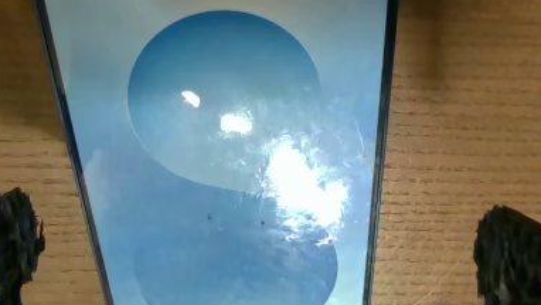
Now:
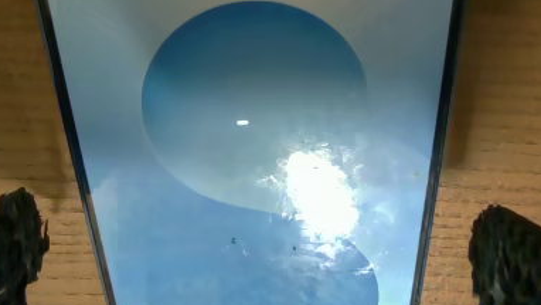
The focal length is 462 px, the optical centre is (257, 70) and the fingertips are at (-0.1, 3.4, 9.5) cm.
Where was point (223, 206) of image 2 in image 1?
[199, 187]
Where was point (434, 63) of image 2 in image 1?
[374, 61]
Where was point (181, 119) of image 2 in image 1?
[163, 111]
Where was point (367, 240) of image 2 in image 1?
[325, 214]
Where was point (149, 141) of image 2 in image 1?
[134, 130]
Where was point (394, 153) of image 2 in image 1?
[345, 138]
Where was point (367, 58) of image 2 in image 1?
[318, 58]
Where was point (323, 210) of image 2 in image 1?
[286, 188]
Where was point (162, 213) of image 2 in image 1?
[146, 193]
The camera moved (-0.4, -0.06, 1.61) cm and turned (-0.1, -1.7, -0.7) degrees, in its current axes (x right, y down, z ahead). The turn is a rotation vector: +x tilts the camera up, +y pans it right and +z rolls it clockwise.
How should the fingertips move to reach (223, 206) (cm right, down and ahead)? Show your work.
Same point in image 1: (199, 187)
Lens distortion: small
Without the rotation = (199, 187) rotated by (0.1, 1.7, 0.7) degrees = (211, 185)
Parallax in y = 185 - 206 = -21 px
Pixels from centre = 185 - 70 = 115 px
Depth = (focal length * move down - pixels from centre * move ahead) / parallax = (462 * (-0.06) - 115 * 1.61) / (-21) = (-27.72 - 185.15) / (-21) = -212.87 / (-21) = 10.1 cm
Right of the camera = (x - centre x) * depth / focal length = (223 - 257) * 10.1 / 462 = -0.7 cm
Down from the camera = (y - centre y) * depth / focal length = (206 - 70) * 10.1 / 462 = 3.0 cm
From the fingertips = (right, down, depth) - fingertips = (-0.7, 3.0, 10.1) - (-0.1, 3.4, 9.5) = (-0.6, -0.4, 0.6) cm
Between the fingers? maybe
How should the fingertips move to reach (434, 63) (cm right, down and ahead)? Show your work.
Same point in image 1: (374, 61)
Lens distortion: small
Without the rotation = (374, 61) rotated by (0.1, 1.7, 0.7) degrees = (389, 62)
Parallax in x = 389 - 434 = -45 px
Pixels from centre = 389 - 257 = 132 px
Depth = (focal length * move right - pixels from centre * move ahead) / parallax = (462 * (-0.4) - 132 * 1.61) / (-45) = (-184.8 - 212.52) / (-45) = -397.32 / (-45) = 8.8 cm
Right of the camera = (x - centre x) * depth / focal length = (434 - 257) * 8.8 / 462 = 3.4 cm
Down from the camera = (y - centre y) * depth / focal length = (63 - 70) * 8.8 / 462 = -0.1 cm
From the fingertips = (right, down, depth) - fingertips = (3.4, -0.1, 8.8) - (-0.1, 3.4, 9.5) = (3.5, -3.5, -0.7) cm
Between the fingers? no
